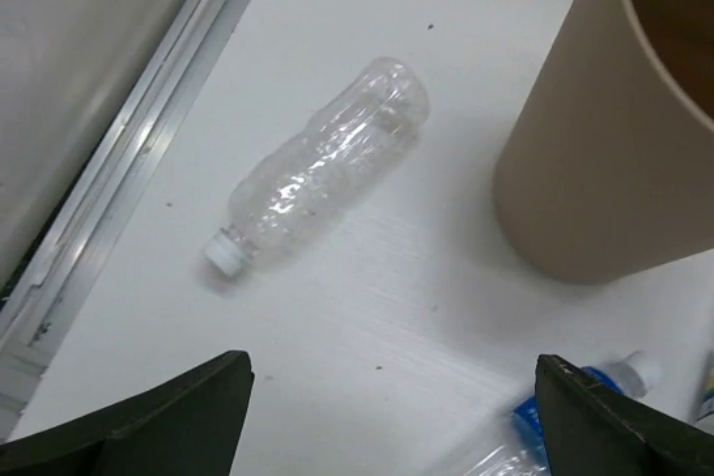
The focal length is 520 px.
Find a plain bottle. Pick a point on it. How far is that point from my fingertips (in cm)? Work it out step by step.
Where the fingertips would meet: pixel (390, 365), depth ≈ 14.9 cm
Plain bottle: pixel (283, 204), depth ≈ 39.2 cm
Forward = object depth − fingertip depth = 39.2 − 14.9 = 24.3 cm
Right of the fingertips ≈ -9.1 cm
Down from the fingertips ≈ -9.5 cm
Total distance = √(forward² + right² + down²) = √(24.3² + (-9.1)² + (-9.5)²) = 27.6 cm
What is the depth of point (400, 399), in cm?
40.9
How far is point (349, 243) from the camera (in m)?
0.426
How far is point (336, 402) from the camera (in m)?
0.403
